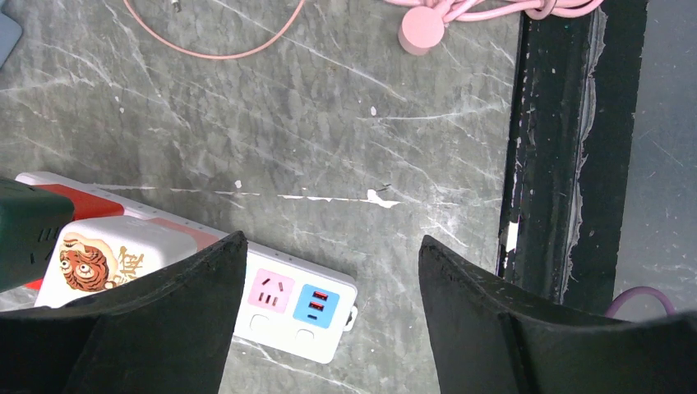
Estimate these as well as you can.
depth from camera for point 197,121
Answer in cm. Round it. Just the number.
32
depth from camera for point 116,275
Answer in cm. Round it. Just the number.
19
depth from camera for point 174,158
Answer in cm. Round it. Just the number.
32
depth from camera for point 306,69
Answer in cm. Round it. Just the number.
32
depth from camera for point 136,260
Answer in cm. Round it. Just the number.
19
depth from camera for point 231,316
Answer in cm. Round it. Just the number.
13
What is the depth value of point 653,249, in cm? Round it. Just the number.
36
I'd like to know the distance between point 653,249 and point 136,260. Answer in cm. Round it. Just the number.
46
